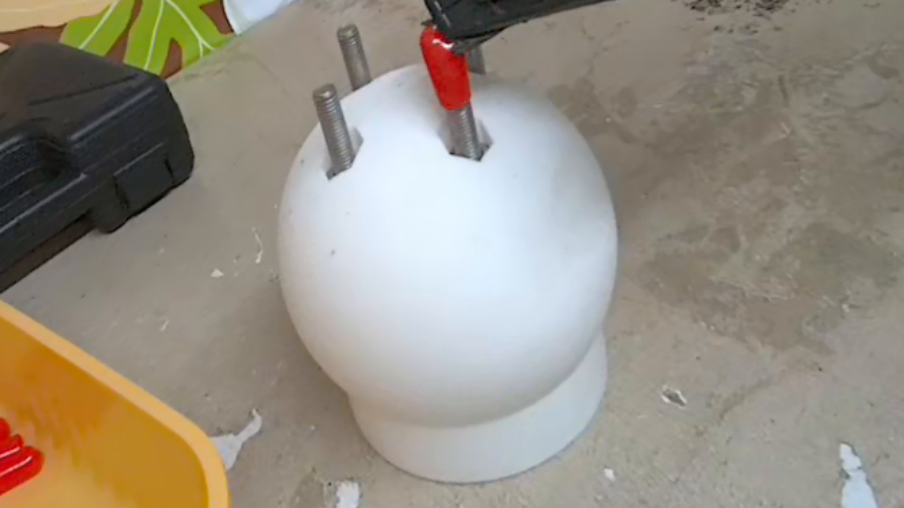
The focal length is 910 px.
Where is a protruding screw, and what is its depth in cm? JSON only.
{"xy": [465, 131], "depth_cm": 27.5}
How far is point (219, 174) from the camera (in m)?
0.534
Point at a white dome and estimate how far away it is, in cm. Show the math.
Pixel: (447, 257)
Endpoints: (448, 53), (448, 483)
Size in pixels = 483 - 53 = 430 px
Actual size ~ 13.9 cm
Distance = focal length * actual size / size in pixels = 910 * 13.9 / 430 = 29.4 cm
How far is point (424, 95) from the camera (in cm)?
29.4
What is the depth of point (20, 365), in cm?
35.5
